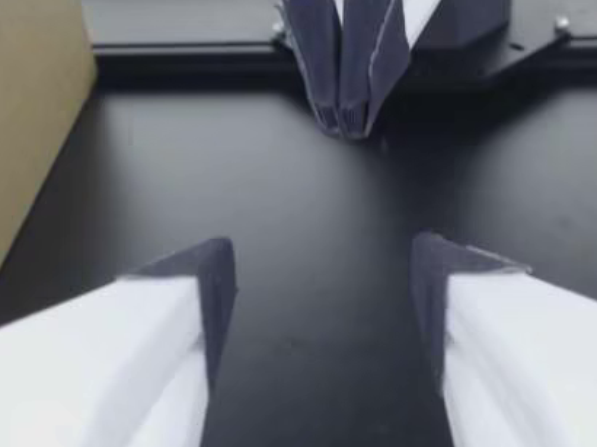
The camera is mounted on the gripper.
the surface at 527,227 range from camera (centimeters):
49
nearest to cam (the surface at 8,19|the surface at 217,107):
surface at 8,19
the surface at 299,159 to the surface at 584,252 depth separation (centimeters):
8
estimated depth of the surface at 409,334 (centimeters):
44
